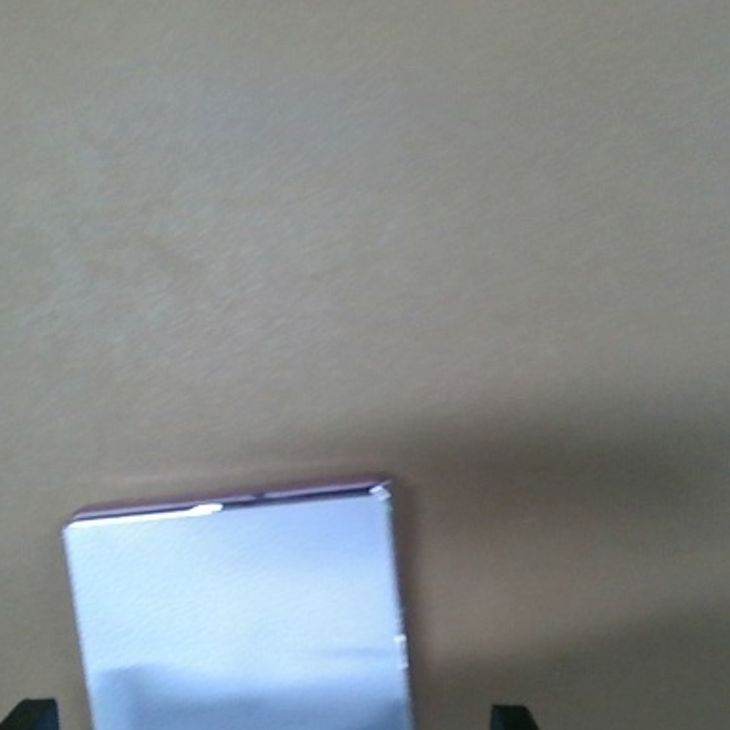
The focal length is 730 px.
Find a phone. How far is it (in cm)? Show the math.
Position in the image: (243, 628)
Opposite edges: (88, 689), (406, 657)
Size in the image = √((406 − 88)² + (689 − 657)²) = 320 px
True size ≈ 7.5 cm
Depth = focal length × true size / size in the image = 730 × 7.5 / 320 = 17.1 cm
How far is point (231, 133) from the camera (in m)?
0.169
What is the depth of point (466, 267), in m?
0.167
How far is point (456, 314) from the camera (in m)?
0.169
